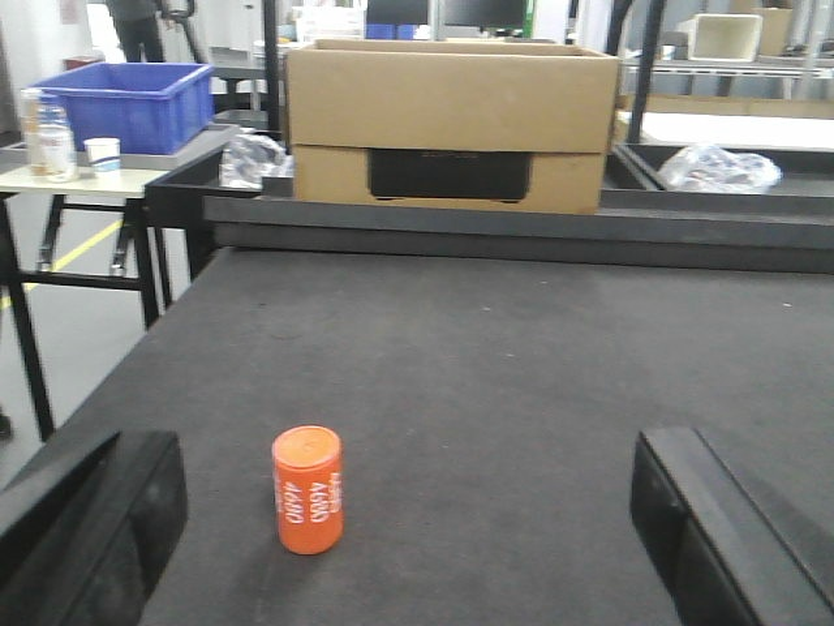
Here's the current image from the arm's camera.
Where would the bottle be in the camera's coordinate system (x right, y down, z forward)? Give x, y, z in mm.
(-750, -338, 1394)
